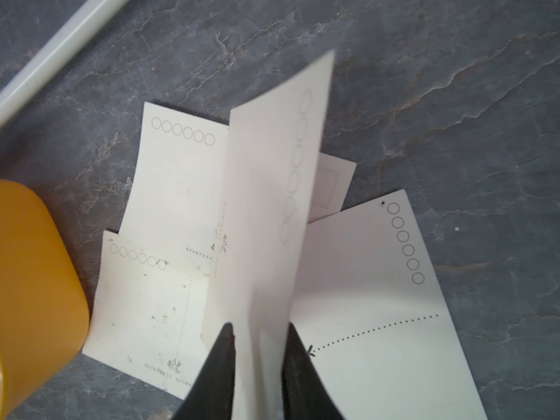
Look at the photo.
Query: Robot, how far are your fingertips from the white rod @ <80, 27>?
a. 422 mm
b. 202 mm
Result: b
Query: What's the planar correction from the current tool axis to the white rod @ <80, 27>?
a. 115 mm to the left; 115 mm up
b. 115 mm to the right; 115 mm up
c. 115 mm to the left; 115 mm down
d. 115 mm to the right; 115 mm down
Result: a
